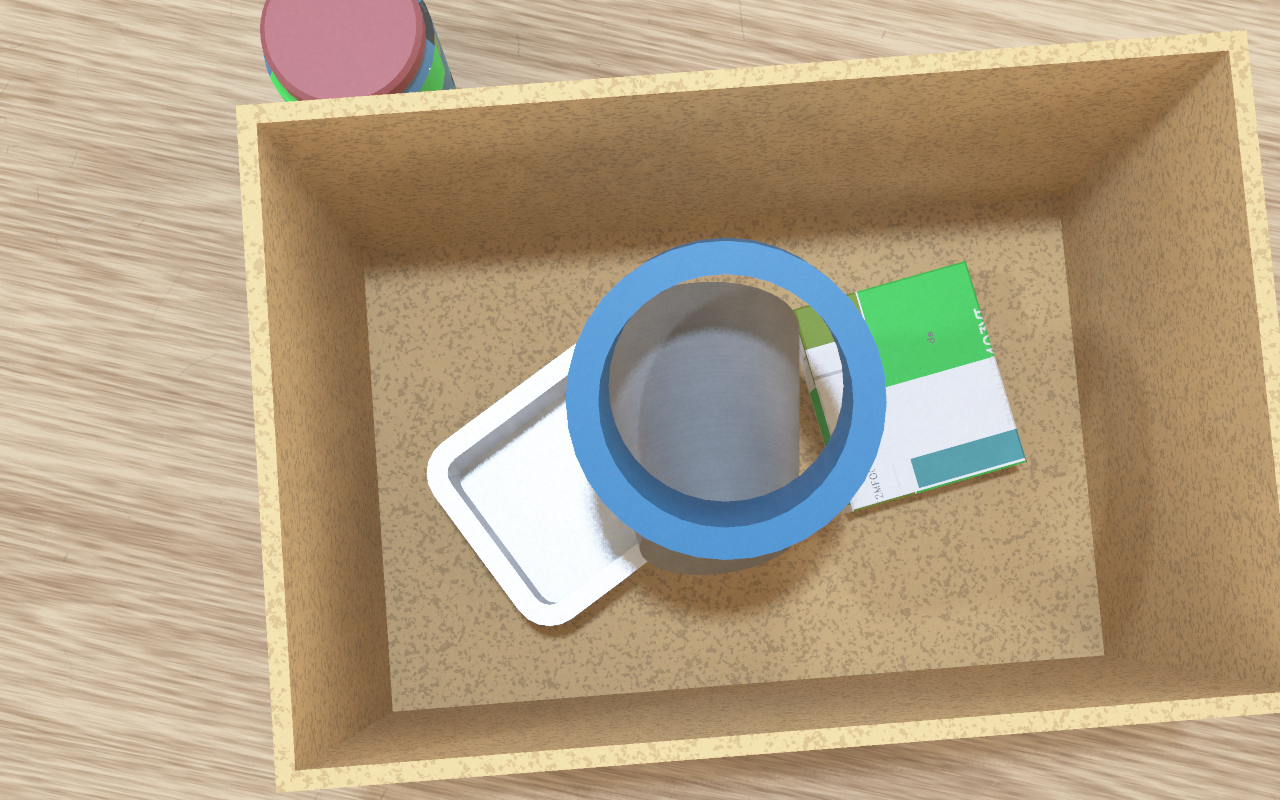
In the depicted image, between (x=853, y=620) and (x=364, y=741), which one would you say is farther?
(x=853, y=620)

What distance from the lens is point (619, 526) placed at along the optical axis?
74.4 cm

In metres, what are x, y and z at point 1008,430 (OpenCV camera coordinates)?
(0.145, 0.012, 0.723)

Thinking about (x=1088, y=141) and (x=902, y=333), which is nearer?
(x=1088, y=141)

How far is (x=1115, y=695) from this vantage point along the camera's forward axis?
0.558m

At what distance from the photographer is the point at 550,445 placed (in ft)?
2.450

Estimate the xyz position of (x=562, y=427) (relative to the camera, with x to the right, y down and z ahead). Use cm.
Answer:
(-3.2, 1.1, 74.8)

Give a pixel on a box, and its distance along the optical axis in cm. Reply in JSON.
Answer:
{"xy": [924, 383], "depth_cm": 72.4}

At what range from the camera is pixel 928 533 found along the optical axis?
29.43 inches

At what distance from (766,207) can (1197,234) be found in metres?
0.195

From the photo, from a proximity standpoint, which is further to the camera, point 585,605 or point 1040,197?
point 1040,197

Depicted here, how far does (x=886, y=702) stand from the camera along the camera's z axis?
59.8cm

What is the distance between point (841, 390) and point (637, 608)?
0.397 ft

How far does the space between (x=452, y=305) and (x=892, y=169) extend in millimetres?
193

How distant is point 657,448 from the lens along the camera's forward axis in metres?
0.613

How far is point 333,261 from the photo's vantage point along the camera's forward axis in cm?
67.3

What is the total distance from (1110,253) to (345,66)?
29.0 cm

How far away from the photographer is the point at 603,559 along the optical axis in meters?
0.743
